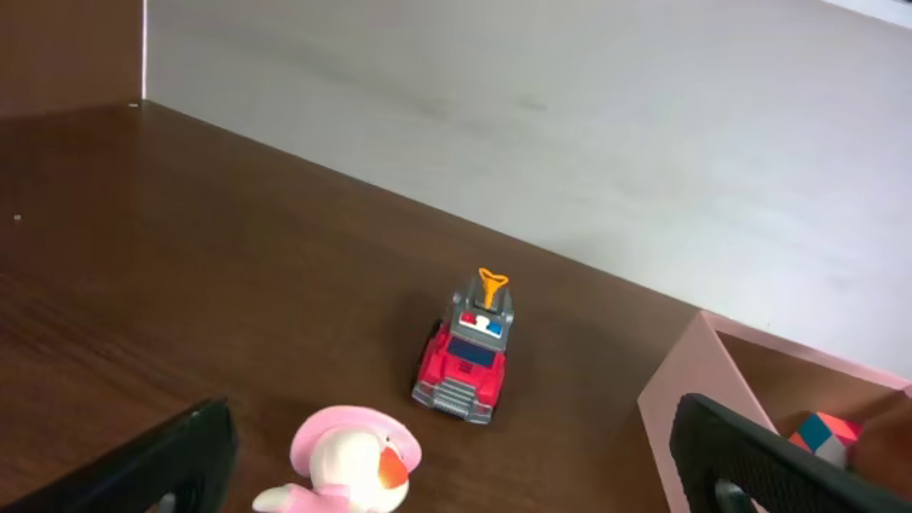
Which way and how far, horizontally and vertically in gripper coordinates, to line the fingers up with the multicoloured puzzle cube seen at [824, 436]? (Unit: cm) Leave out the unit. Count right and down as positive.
[29.6, 22.0]
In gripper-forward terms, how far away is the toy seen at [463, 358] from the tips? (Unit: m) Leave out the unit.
0.180
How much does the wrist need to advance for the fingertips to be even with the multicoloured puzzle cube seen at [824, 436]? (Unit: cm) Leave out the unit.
19.8
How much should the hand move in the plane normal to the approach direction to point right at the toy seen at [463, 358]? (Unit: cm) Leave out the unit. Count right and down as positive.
[0.5, 12.6]
